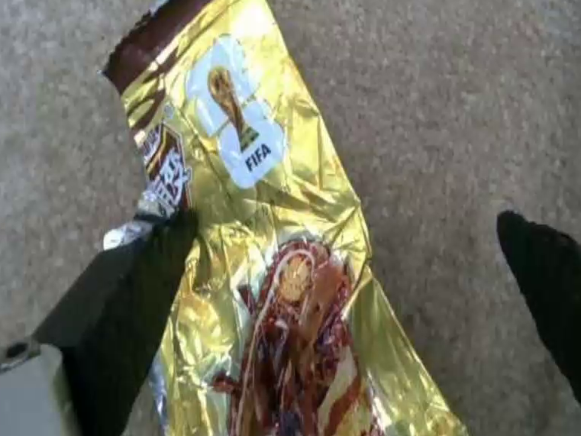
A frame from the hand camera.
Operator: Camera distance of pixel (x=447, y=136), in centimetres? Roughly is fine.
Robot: 13 centimetres
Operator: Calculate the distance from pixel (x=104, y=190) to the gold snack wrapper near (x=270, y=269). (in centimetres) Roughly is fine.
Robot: 6 centimetres
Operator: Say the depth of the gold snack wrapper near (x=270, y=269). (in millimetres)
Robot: 111 millimetres
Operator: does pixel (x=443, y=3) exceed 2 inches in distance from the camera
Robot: yes
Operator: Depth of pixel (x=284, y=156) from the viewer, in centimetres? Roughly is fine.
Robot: 11 centimetres
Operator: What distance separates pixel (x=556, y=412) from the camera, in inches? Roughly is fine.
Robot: 5 inches
